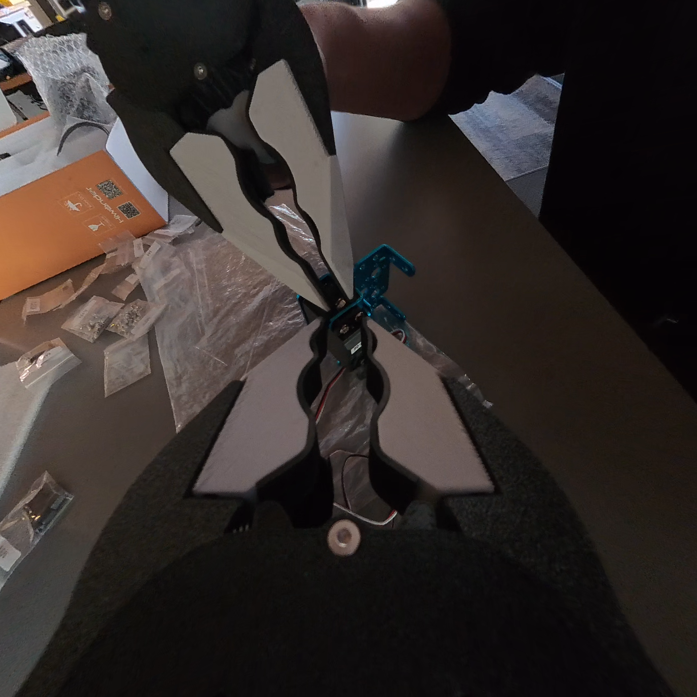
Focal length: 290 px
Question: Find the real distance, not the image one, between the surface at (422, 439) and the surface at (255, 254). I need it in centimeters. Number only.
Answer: 11.6

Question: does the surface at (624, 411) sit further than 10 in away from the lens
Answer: No

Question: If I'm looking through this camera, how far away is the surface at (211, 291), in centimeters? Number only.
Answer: 27.4

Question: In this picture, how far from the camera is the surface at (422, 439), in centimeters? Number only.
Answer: 7.5

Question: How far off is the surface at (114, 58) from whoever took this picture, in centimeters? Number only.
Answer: 12.3

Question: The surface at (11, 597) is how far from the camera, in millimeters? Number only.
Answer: 170

